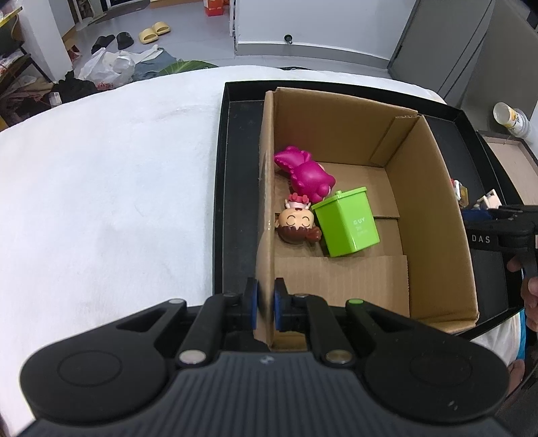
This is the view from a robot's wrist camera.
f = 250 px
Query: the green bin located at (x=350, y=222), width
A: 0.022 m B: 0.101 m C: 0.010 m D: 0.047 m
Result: D
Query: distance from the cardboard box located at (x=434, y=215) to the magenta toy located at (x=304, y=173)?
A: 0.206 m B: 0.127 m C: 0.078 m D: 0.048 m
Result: B
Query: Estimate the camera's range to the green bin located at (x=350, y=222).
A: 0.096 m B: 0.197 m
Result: B
